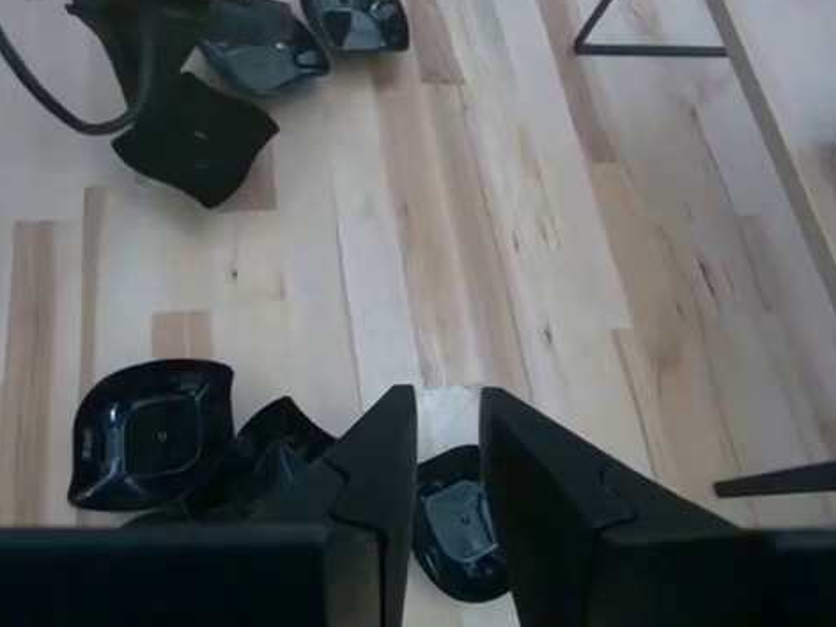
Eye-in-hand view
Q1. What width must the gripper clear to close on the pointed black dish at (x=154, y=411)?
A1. Something like 8.7 centimetres.

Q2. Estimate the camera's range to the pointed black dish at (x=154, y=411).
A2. It's 34.2 centimetres away.

